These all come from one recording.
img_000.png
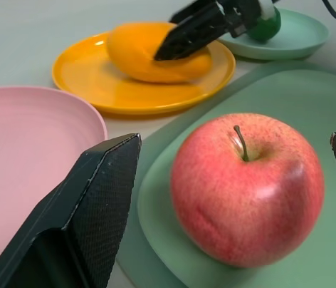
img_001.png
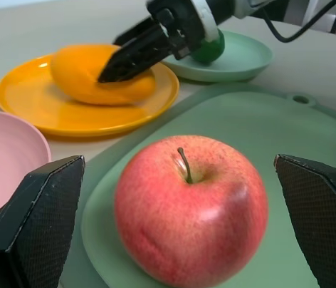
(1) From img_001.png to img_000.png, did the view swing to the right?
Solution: no
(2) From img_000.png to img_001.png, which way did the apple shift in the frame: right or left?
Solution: left
